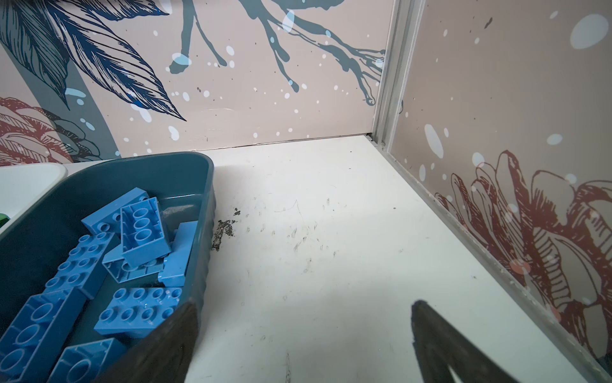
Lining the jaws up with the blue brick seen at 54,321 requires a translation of 197 mm left and 76 mm down.
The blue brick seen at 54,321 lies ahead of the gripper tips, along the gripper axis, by 47 mm.
